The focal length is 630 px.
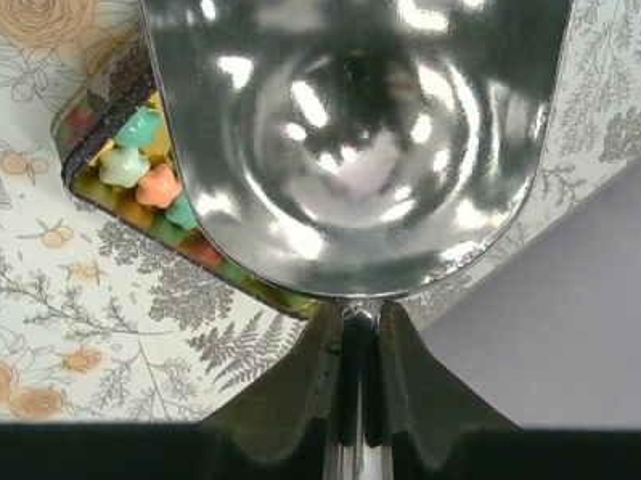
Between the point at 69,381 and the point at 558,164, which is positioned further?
the point at 558,164

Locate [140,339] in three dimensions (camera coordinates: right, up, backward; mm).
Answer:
(-112, -62, -404)

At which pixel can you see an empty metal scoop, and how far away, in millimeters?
(354, 84), 100 millimeters

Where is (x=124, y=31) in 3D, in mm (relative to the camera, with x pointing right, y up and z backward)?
(-88, 95, -291)

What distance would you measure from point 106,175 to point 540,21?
0.251 m

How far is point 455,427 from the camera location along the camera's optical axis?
0.076m

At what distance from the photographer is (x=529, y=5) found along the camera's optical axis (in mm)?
93

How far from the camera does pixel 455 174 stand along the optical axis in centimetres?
10.7

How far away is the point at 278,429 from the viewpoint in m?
0.076

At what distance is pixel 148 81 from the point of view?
0.258 metres

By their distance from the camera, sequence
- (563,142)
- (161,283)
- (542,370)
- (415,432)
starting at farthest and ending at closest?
(542,370), (563,142), (161,283), (415,432)

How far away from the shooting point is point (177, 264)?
38.4cm

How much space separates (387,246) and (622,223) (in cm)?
52.3

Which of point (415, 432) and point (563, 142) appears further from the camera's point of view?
point (563, 142)

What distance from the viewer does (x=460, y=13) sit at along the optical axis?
0.309ft

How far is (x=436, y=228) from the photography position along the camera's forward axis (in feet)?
0.363

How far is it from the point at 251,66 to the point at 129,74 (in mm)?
191

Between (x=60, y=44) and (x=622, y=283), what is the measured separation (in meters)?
0.466
